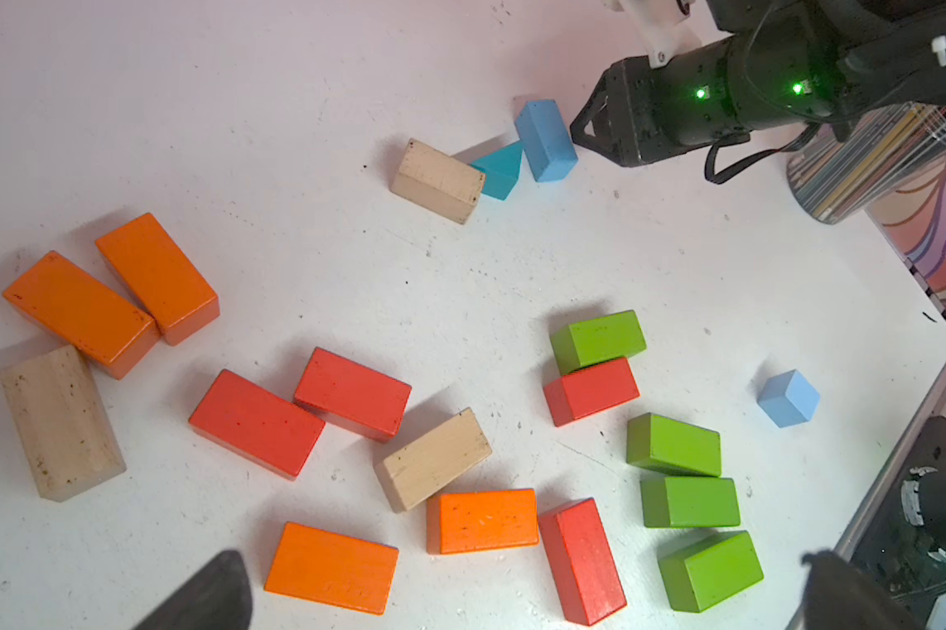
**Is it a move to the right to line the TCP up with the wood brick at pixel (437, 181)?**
no

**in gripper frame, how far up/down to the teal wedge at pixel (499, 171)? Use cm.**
down 4.0 cm

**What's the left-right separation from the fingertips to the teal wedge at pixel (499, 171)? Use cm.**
left 1.4 cm

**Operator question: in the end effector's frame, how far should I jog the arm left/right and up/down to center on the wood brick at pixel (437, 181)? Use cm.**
left 5.6 cm and down 3.8 cm

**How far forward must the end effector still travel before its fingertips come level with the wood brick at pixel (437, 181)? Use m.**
0.309 m

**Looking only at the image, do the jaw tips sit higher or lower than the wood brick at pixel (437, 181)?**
lower

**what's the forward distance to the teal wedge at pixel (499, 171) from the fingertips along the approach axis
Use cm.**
33.7 cm

